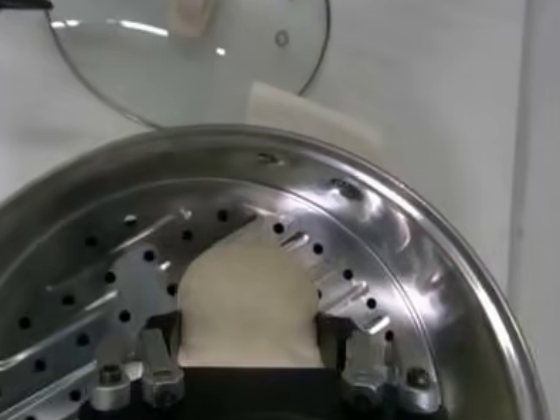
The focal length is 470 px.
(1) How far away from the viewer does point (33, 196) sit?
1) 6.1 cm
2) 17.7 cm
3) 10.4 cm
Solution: 2
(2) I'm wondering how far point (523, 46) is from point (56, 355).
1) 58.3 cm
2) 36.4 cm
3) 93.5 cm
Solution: 1
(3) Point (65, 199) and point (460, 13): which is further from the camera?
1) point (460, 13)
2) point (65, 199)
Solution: 1
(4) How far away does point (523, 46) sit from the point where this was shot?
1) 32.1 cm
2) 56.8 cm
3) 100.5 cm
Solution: 2
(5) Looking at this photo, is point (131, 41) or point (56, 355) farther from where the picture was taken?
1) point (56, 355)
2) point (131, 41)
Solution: 2
